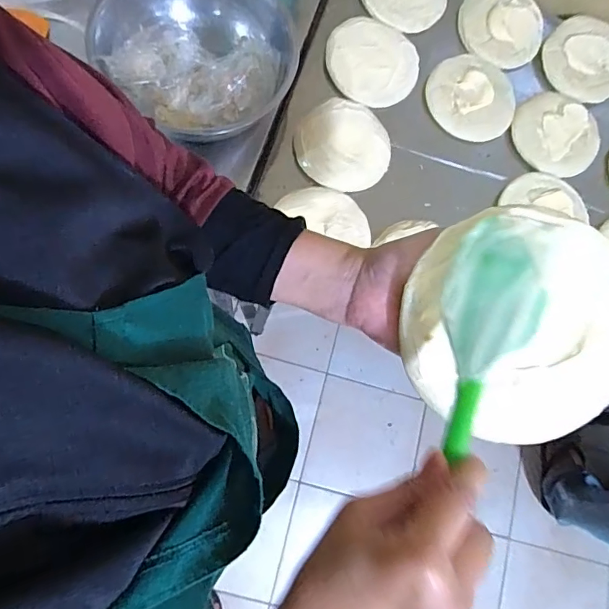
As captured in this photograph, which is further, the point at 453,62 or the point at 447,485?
the point at 453,62

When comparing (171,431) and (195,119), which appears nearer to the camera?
(171,431)

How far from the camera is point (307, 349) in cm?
136.8

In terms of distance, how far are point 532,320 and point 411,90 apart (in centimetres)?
59.9

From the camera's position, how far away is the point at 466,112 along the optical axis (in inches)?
29.52

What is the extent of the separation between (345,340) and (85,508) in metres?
1.181

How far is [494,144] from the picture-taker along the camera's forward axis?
75.2 centimetres

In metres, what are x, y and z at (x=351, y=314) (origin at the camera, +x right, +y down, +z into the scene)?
(0.033, 0.007, 0.332)

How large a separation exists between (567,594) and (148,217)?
1.503 metres

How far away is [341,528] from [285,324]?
3.778 ft

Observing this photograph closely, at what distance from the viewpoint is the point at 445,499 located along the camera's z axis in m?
0.236

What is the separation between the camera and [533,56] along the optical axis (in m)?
0.796

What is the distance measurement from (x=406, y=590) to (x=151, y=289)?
0.604ft

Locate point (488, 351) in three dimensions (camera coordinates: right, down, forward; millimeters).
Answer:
(102, 26, 265)

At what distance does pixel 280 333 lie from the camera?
138.8 centimetres

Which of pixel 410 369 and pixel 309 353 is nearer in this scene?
pixel 410 369

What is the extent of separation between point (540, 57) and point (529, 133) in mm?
153

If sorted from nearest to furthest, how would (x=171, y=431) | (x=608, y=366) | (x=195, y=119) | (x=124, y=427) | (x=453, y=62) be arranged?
(x=124, y=427)
(x=171, y=431)
(x=608, y=366)
(x=195, y=119)
(x=453, y=62)

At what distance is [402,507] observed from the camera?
240mm

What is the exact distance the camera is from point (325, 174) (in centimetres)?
69.0

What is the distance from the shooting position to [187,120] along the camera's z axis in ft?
2.084

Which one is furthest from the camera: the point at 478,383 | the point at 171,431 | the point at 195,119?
the point at 195,119

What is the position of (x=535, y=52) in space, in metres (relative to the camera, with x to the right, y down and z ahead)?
(0.389, -0.424, 0.795)
